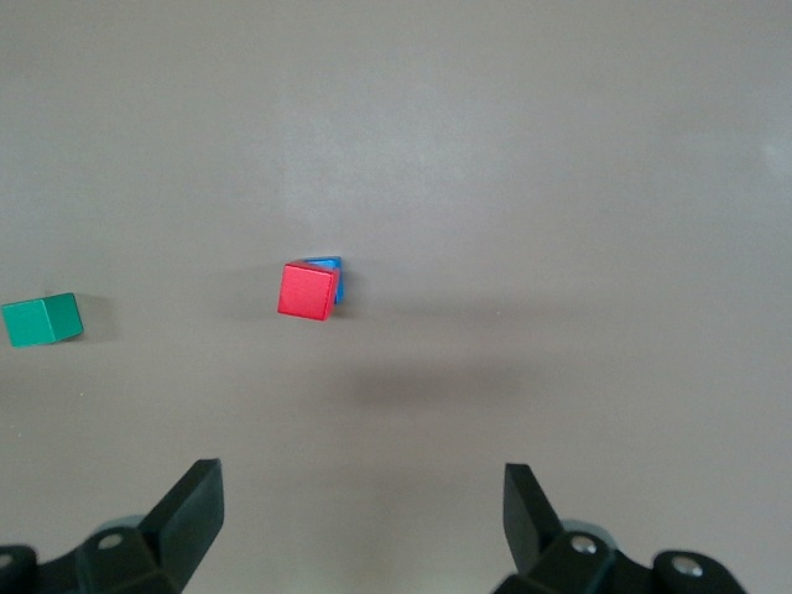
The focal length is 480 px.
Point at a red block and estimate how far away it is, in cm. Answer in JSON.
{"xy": [307, 291], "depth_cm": 46.1}
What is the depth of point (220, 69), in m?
0.527
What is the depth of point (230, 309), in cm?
56.8
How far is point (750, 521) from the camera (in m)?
0.606
